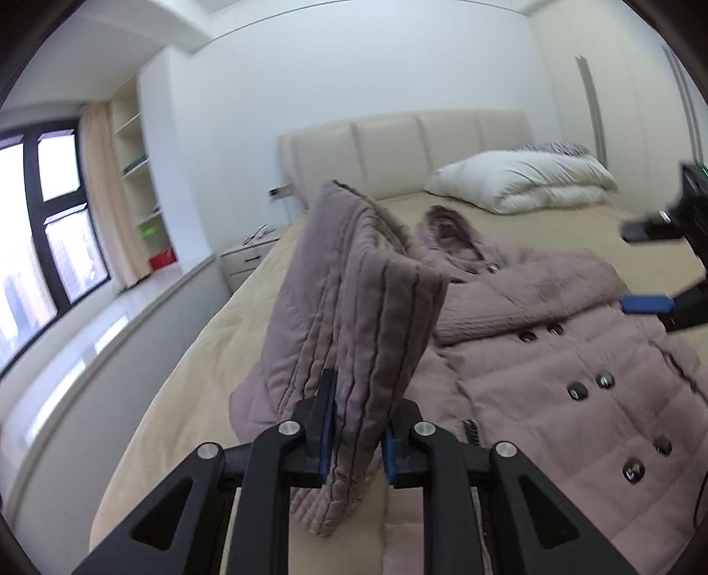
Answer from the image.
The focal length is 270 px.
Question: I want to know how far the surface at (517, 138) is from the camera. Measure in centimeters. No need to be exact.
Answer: Looking through the camera, the surface at (517, 138) is about 149 centimeters away.

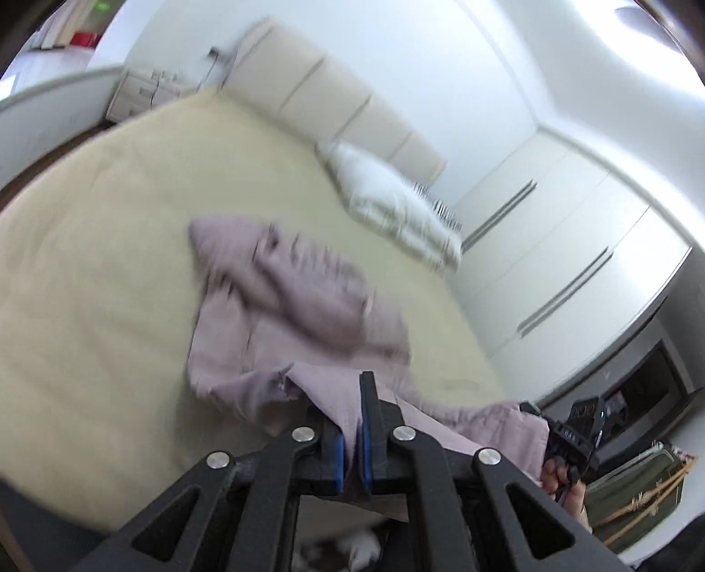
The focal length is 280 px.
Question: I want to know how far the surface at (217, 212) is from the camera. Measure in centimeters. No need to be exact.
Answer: Looking through the camera, the surface at (217, 212) is about 54 centimeters away.

